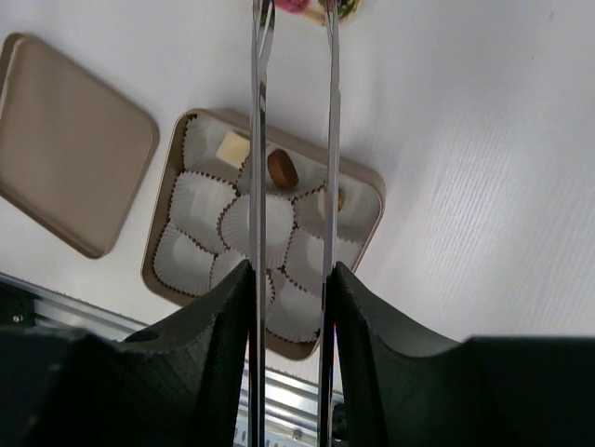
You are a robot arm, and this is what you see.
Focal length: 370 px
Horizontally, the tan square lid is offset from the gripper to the left.
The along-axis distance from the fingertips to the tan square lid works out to 233 millimeters.
